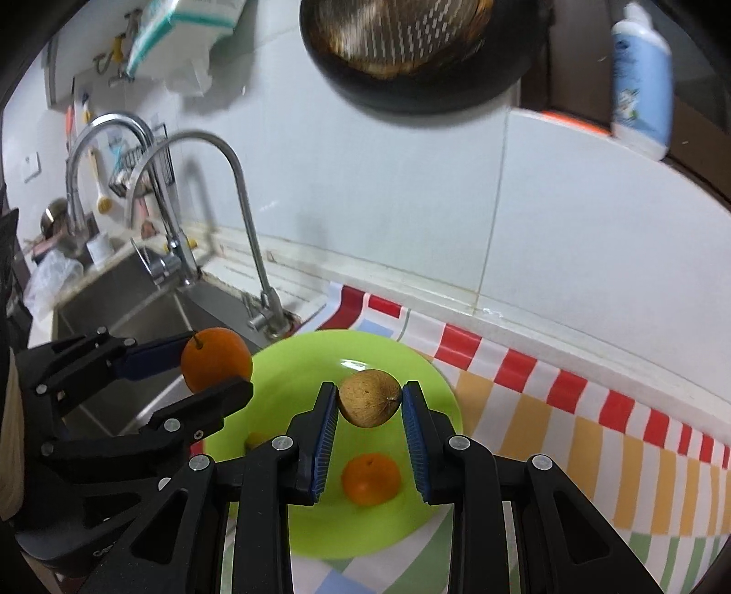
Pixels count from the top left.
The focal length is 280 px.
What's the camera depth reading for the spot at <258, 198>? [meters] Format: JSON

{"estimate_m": 0.376}

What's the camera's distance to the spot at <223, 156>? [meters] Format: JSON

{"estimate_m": 0.363}

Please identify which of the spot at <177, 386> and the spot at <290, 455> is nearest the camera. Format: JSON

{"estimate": "spot at <290, 455>"}

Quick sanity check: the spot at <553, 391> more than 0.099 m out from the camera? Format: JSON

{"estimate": true}

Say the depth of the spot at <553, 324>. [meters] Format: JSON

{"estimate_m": 0.243}

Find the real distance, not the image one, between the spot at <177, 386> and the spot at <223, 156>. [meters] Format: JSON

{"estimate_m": 0.481}

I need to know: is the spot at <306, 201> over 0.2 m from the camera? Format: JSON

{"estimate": true}

